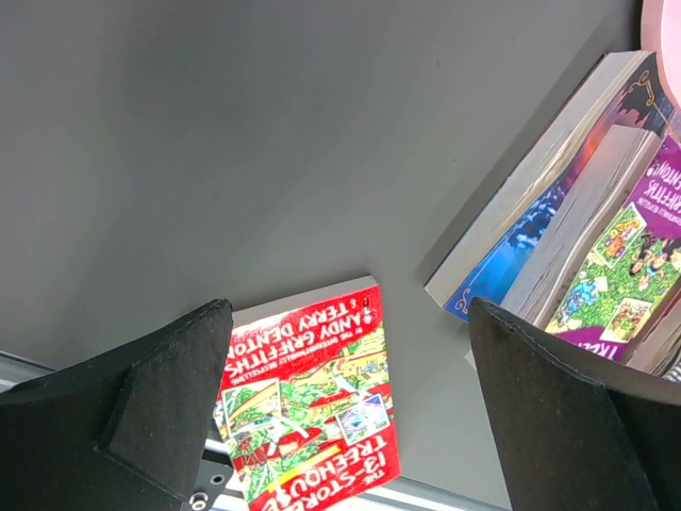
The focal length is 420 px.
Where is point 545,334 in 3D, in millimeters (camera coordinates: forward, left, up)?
(106, -51, -20)

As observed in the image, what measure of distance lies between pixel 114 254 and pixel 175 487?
180mm

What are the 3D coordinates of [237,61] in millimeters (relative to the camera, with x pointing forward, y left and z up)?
(225, 59, 106)

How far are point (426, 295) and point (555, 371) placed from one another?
9.32 inches

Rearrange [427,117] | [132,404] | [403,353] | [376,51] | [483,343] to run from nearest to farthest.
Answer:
[132,404] < [483,343] < [376,51] < [427,117] < [403,353]

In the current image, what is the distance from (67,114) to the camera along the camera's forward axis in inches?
8.36

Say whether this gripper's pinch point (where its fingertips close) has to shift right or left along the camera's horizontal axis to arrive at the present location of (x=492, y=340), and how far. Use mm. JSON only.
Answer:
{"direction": "right", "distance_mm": 43}

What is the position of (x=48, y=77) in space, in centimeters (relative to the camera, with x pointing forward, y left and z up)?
(20.4, 14.8, 8.9)

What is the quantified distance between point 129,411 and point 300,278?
0.203 meters

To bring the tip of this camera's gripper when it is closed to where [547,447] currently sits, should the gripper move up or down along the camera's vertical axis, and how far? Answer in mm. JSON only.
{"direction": "down", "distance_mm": 22}

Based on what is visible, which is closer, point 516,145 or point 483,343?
point 483,343

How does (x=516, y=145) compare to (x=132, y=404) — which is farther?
(x=516, y=145)

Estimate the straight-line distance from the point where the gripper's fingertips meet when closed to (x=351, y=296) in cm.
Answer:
13.3

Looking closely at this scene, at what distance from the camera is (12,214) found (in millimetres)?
222

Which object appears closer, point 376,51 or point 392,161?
point 376,51

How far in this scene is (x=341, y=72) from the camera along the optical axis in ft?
0.795

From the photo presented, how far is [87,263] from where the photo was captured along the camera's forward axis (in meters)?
0.242

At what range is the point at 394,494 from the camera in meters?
0.399

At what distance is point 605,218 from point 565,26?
0.130m

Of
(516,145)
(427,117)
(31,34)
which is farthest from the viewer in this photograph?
(516,145)

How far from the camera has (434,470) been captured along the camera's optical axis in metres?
0.403

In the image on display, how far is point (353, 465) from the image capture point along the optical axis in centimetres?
34.3

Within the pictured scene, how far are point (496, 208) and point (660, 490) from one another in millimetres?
253

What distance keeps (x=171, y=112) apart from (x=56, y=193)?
77mm

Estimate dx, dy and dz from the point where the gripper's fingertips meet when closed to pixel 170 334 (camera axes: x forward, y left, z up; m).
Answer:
(-0.043, 0.046, -0.001)

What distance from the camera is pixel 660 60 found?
0.897 ft

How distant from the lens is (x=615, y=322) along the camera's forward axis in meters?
0.321
